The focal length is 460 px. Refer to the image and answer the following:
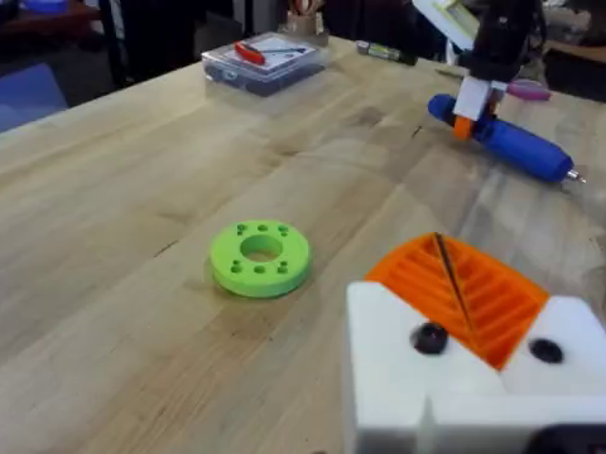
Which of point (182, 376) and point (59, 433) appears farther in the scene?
point (182, 376)

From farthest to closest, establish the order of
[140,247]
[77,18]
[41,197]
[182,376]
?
[77,18]
[41,197]
[140,247]
[182,376]

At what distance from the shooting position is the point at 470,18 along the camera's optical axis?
22.37 inches

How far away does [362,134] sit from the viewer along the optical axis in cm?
65.0

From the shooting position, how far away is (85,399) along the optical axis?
309 millimetres

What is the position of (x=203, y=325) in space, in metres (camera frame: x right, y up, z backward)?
(-0.077, -0.077, -0.363)

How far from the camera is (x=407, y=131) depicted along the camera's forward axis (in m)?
0.667

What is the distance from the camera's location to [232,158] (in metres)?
0.575

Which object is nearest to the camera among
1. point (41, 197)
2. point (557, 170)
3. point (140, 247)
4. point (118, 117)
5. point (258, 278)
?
point (258, 278)

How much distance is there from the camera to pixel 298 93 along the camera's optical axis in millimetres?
753

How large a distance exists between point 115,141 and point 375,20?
1331 millimetres

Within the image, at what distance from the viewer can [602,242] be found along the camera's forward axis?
48.1cm

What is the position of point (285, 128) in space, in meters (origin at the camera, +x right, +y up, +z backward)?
(-0.024, 0.140, -0.653)

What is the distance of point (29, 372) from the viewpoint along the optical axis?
0.323 metres

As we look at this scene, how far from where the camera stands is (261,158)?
0.580 meters

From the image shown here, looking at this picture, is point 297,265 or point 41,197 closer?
point 297,265

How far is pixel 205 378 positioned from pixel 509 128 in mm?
490

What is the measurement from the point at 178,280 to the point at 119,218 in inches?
4.41

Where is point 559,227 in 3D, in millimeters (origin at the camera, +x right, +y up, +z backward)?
(286, -1, -498)

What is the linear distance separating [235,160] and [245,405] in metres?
0.331

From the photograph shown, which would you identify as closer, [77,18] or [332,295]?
[332,295]

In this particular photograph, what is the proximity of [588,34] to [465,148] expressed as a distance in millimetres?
1474

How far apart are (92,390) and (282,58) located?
60.4 cm
